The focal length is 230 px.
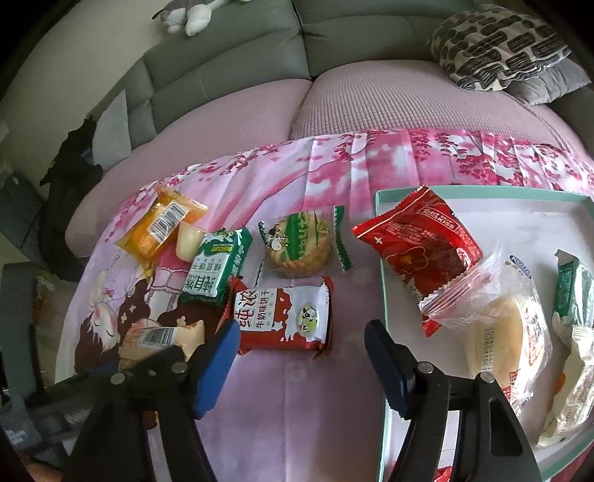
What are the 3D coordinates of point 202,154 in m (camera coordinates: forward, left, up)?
(0.398, 0.200, 0.220)

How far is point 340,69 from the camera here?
1.697 feet

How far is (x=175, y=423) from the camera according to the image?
0.044 meters

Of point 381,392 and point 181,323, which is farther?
point 181,323

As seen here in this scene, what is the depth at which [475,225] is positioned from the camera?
14.8cm

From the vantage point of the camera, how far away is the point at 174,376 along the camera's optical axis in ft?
0.216

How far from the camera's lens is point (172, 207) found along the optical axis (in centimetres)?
21.9

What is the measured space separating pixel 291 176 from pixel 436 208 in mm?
166

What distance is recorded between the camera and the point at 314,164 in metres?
0.244

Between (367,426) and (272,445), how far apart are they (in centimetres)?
6.4

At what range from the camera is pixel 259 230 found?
20.3 cm

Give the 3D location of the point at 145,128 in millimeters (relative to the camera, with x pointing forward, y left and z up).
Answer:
(807, 786, 675)

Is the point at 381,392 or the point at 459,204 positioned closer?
the point at 381,392

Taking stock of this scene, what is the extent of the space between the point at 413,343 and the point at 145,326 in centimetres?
24.8

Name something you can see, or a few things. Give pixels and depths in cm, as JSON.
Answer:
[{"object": "grey sofa", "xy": [229, 71], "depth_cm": 61.5}]

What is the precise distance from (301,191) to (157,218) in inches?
6.22

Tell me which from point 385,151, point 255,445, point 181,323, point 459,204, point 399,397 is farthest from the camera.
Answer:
point 385,151

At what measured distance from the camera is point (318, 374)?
0.134 metres
